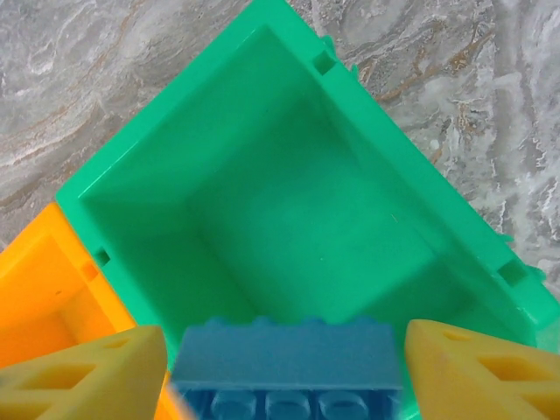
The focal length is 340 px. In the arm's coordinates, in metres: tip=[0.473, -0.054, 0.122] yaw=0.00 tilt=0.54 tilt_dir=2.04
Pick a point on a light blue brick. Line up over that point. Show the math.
Light blue brick: at (288, 355)
Going straight down, the gripper lands at: (285, 339)
Error right in the image: about 0.002 m
Error up in the image: about -0.002 m
Image right, in the arm's axes = (cos(yaw), sin(yaw)) = (cos(0.00), sin(0.00)) = (1.000, 0.000)
Image up, in the arm's axes = (-sin(yaw), cos(yaw)) = (0.000, 1.000)
Move = error right * image right + error up * image up = 0.002 * (1.000, 0.000) + (-0.002) * (0.000, 1.000) = (0.002, -0.002) m
Goal = tip + move = (0.473, -0.054) + (0.002, -0.002) = (0.475, -0.056) m
Length of the move = sqrt(0.002^2 + (-0.002)^2) = 0.003 m
Lined up before moving (within 0.02 m)? 0.003 < 0.02, so yes
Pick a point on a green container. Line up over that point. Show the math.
Green container: at (290, 201)
Going straight down, the gripper lands at: (285, 339)
Error right in the image: about -0.022 m
Error up in the image: about 0.044 m
Image right, in the arm's axes = (cos(yaw), sin(yaw)) = (cos(0.00), sin(0.00)) = (1.000, 0.000)
Image up, in the arm's axes = (-sin(yaw), cos(yaw)) = (0.000, 1.000)
Move = error right * image right + error up * image up = -0.022 * (1.000, 0.000) + 0.044 * (0.000, 1.000) = (-0.022, 0.044) m
Goal = tip + move = (0.473, -0.054) + (-0.022, 0.044) = (0.451, -0.010) m
Length of the move = sqrt((-0.022)^2 + 0.044^2) = 0.049 m
Lined up before moving (within 0.02 m)? 0.049 >= 0.02, so no
